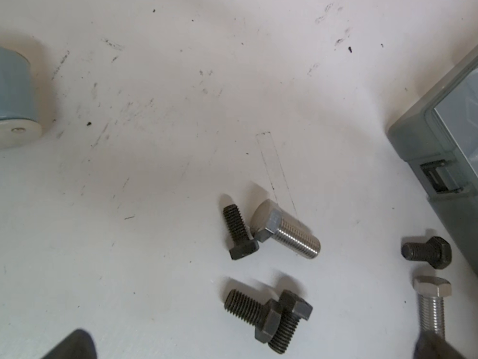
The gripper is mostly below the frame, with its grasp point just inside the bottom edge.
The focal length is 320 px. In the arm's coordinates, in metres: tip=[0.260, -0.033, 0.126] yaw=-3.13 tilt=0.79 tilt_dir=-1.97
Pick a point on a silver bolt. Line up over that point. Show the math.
Silver bolt: pixel (274, 224)
Spot straight below the gripper: (182, 299)
Gap right in the image ≈ 0.052 m
Gap up in the image ≈ 0.042 m
Image right, in the arm's axes = (cos(yaw), sin(yaw)) = (cos(-3.13), sin(-3.13)) = (-1.000, -0.012)
Image up, in the arm's axes = (-sin(yaw), cos(yaw)) = (0.012, -1.000)
Move = gap right × image right + gap up × image up = 0.052 × (-1.000, -0.012) + 0.042 × (0.012, -1.000) = (-0.051, -0.043) m
New position = tip + move = (0.260, -0.033) + (-0.051, -0.043) = (0.209, -0.076) m
Length of the move = √((-0.051)² + (-0.043)²) = 0.067 m
Lined up already (within 0.02 m)? 0.067 ≥ 0.02, so no
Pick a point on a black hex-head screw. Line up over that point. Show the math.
Black hex-head screw: pixel (296, 310)
Spot straight below the gripper: (182, 299)
Gap right in the image ≈ 0.069 m
Gap up in the image ≈ -0.008 m
Image right, in the arm's axes = (cos(yaw), sin(yaw)) = (cos(-3.13), sin(-3.13)) = (-1.000, -0.012)
Image up, in the arm's axes = (-sin(yaw), cos(yaw)) = (0.012, -1.000)
Move = gap right × image right + gap up × image up = 0.069 × (-1.000, -0.012) + (-0.008) × (0.012, -1.000) = (-0.069, 0.007) m
New position = tip + move = (0.260, -0.033) + (-0.069, 0.007) = (0.191, -0.026) m
Length of the move = √((-0.069)² + 0.007²) = 0.069 m
Lined up already (within 0.02 m)? 0.069 ≥ 0.02, so no
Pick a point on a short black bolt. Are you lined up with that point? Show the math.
Short black bolt: pixel (434, 252)
Spot straight below the gripper: (182, 299)
Gap right in the image ≈ 0.194 m
Gap up in the image ≈ 0.025 m
Image right, in the arm's axes = (cos(yaw), sin(yaw)) = (cos(-3.13), sin(-3.13)) = (-1.000, -0.012)
Image up, in the arm's axes = (-sin(yaw), cos(yaw)) = (0.012, -1.000)
Move = gap right × image right + gap up × image up = 0.194 × (-1.000, -0.012) + 0.025 × (0.012, -1.000) = (-0.194, -0.027) m
New position = tip + move = (0.260, -0.033) + (-0.194, -0.027) = (0.066, -0.060) m
Length of the move = √((-0.194)² + (-0.027)²) = 0.196 m
Lined up (within 0.02 m)? 0.196 ≥ 0.02, so no
